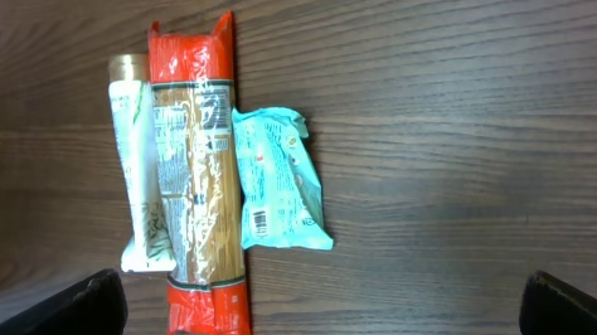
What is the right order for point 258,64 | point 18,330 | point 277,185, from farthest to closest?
point 258,64
point 277,185
point 18,330

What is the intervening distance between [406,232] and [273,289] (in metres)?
0.14

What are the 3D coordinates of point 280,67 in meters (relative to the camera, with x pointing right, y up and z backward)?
(-0.017, 0.093, -0.378)

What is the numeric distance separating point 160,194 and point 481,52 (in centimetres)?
30.9

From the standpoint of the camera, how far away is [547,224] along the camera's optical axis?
0.31 meters

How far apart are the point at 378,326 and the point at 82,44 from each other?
1.400 feet

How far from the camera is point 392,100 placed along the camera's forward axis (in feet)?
1.13

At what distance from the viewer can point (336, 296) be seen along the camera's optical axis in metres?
0.37

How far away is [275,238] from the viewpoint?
14.45 inches

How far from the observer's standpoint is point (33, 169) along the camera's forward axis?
1.623 feet

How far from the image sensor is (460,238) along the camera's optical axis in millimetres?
331

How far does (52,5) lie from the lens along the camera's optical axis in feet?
1.55

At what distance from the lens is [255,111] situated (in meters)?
0.36

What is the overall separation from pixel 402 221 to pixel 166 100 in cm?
23.4

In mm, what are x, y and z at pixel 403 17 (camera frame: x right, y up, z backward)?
(89, 128, -335)

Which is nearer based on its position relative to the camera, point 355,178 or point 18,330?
point 18,330

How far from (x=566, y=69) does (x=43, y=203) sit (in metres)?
0.55

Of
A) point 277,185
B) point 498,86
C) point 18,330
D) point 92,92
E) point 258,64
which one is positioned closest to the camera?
point 18,330

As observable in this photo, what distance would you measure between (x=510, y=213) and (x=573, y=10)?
163 millimetres

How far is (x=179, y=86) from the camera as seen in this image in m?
0.37

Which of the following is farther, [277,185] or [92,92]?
[92,92]

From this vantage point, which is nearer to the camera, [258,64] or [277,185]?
[277,185]

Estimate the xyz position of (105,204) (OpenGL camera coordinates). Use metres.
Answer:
(-0.210, -0.040, -0.459)
